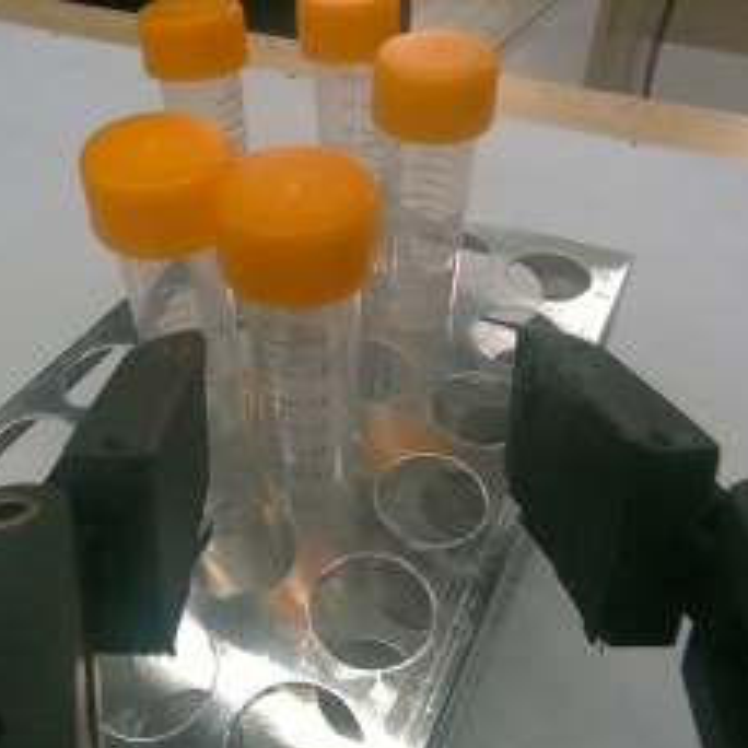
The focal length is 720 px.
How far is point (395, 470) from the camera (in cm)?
12.7
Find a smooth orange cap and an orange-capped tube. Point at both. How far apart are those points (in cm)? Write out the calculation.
Smooth orange cap: at (437, 63), depth ~ 11.5 cm
Orange-capped tube: at (296, 198), depth ~ 8.5 cm
Difference across the image ~ 3.7 cm
Depth difference = 11.5 - 8.5 = 3.0 cm
Total distance = sqrt(difference across the image**2 + depth difference**2) = sqrt(3.7**2 + 3.0**2) = 4.8 cm
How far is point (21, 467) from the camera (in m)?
0.13
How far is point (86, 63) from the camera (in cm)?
46.7
